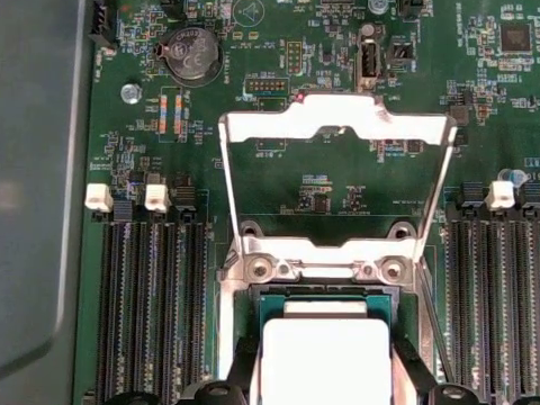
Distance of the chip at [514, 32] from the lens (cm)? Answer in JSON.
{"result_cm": 16.9}
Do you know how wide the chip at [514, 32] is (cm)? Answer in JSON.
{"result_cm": 1.1}
